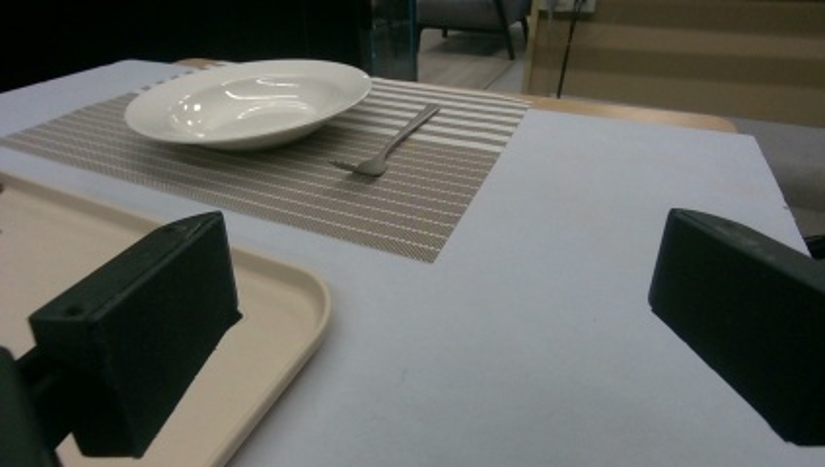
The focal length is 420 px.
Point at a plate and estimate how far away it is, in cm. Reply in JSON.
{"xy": [248, 106], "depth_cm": 43.2}
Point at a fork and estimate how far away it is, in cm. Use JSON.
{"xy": [370, 168], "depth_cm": 33.0}
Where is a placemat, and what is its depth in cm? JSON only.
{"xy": [394, 213], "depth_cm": 28.3}
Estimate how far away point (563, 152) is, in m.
0.348
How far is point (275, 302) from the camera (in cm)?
21.4
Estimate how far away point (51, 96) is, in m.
0.503
